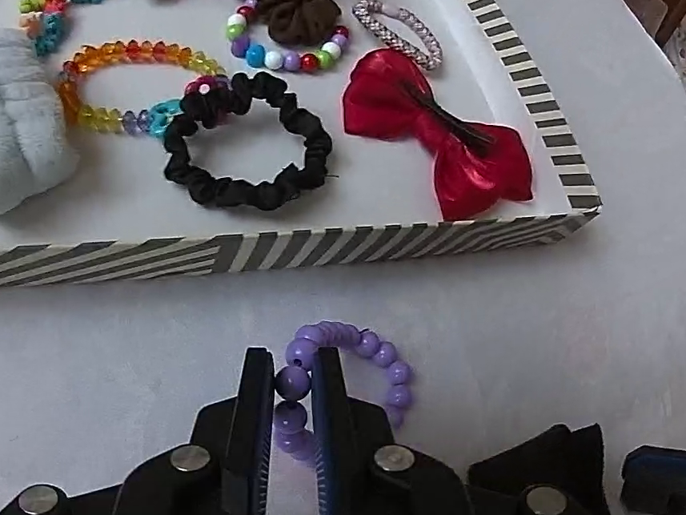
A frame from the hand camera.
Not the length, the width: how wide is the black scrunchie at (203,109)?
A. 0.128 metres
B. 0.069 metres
B
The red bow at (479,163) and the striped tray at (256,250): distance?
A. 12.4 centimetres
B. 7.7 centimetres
A
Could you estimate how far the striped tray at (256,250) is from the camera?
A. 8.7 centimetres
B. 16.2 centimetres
B
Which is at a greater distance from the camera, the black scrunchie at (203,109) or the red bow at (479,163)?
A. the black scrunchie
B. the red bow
B
